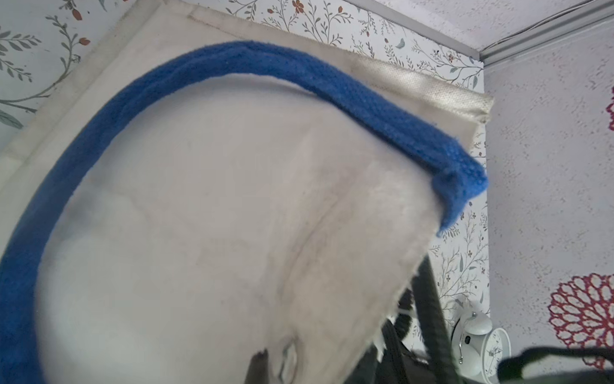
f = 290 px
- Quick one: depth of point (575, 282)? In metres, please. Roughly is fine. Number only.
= 0.61
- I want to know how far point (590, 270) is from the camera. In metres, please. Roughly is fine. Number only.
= 0.60
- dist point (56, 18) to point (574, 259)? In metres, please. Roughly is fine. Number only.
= 0.88
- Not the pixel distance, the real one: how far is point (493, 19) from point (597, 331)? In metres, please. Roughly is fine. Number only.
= 0.59
